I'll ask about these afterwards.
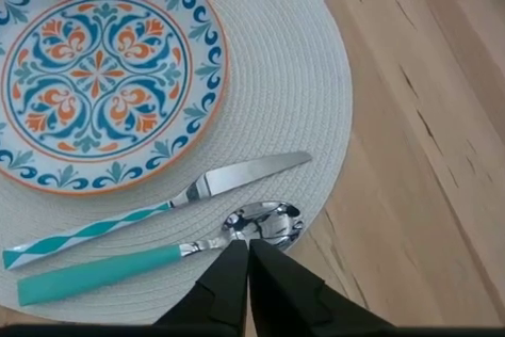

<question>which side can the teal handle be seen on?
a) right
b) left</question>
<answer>b)</answer>
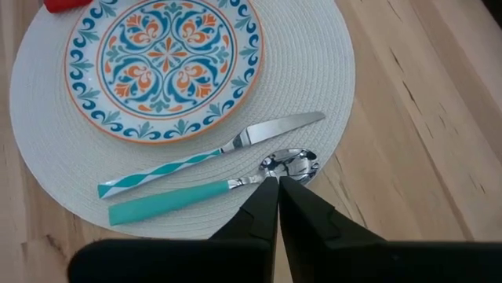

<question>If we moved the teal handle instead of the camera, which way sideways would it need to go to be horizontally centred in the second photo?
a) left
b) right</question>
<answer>b)</answer>
